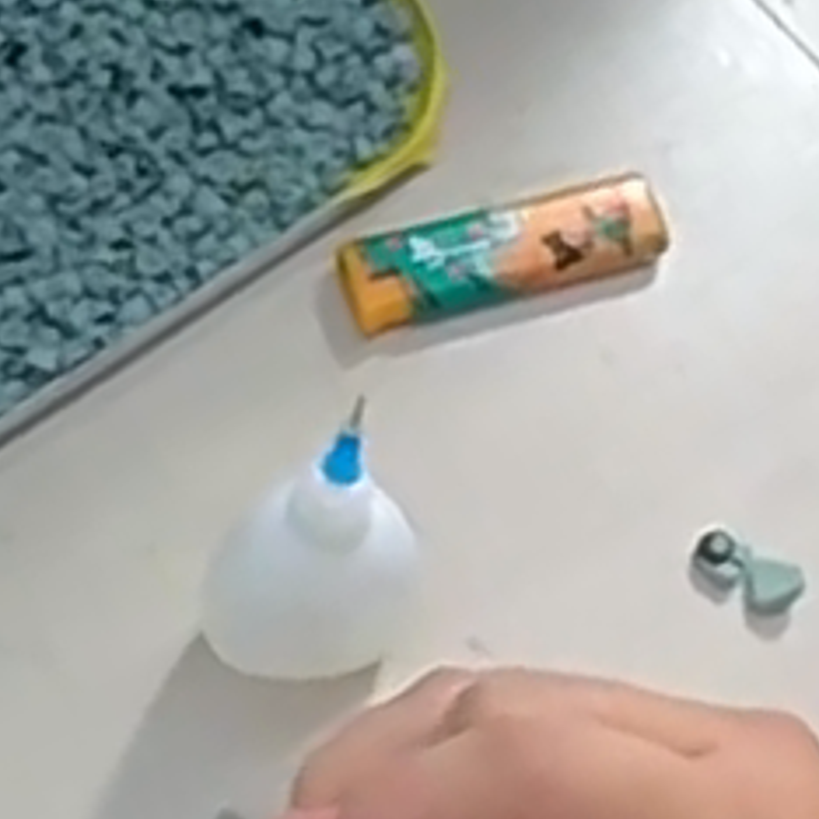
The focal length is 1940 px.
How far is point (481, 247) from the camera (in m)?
0.469
